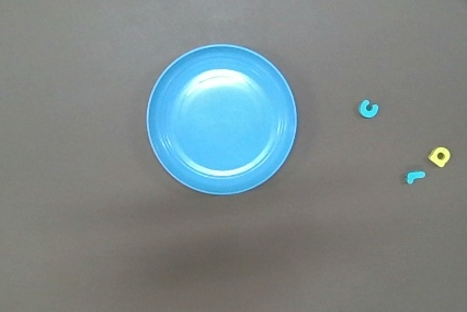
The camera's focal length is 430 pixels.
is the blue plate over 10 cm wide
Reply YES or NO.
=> YES
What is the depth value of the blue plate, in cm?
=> I'd say 57.6 cm.
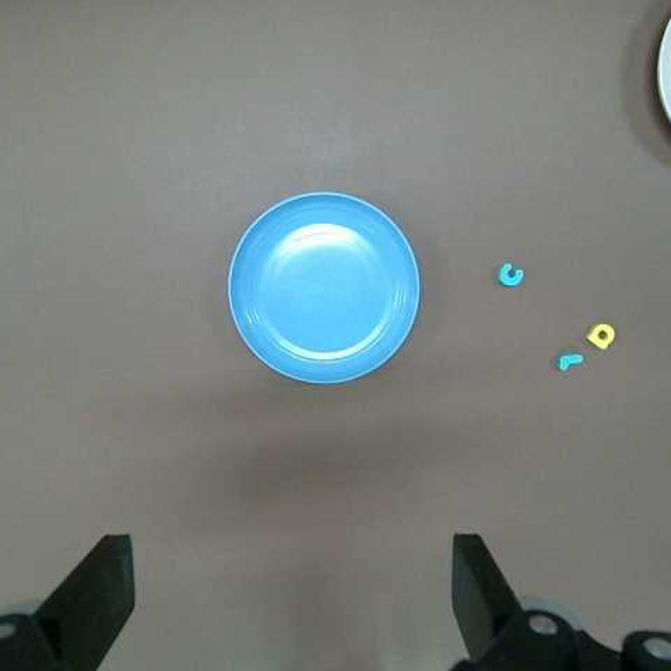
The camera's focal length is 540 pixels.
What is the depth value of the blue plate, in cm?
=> I'd say 57.7 cm.
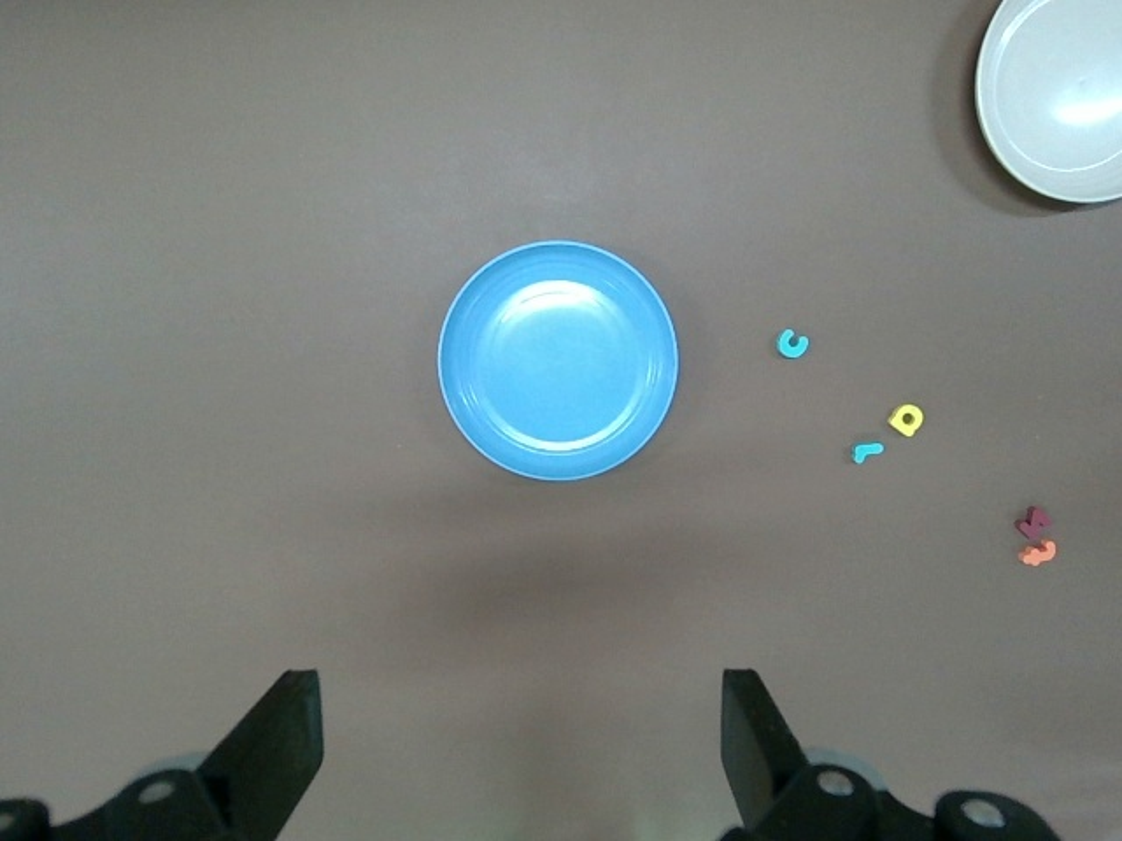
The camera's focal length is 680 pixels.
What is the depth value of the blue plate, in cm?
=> I'd say 57.6 cm.
